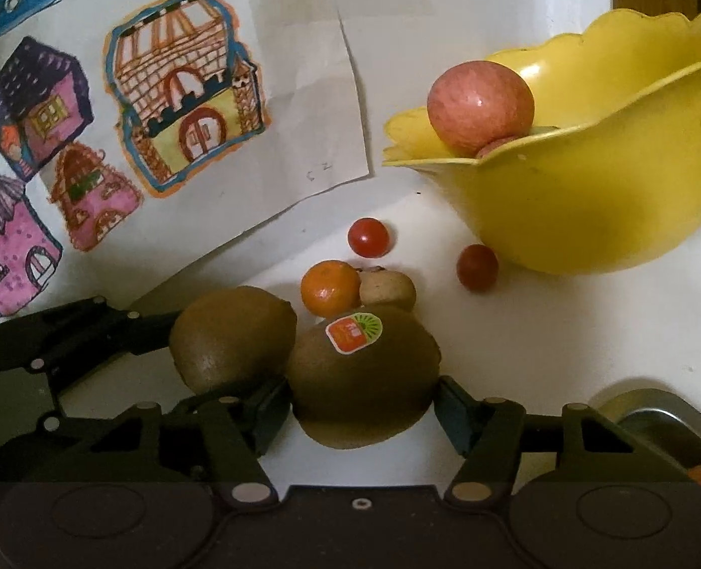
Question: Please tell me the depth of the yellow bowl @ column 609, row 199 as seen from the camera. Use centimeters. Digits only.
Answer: 10.7

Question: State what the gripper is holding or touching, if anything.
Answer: The gripper's jaws are closed around a brown kiwi with a sticker on it.

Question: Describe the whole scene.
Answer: A black gripper is working over a white surface with several small fruits on it, including brown kiwis and little red tomatoes. A yellow bowl with a scalloped rim holds reddish round fruit, and part of a metal dish shows at the lower right. Colourful drawings of houses are on paper at the upper left.

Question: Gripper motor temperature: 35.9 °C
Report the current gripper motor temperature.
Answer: The gripper motor temperature is 35.9 °C.

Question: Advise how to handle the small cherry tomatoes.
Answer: Pinch lightly to avoid squashing them.

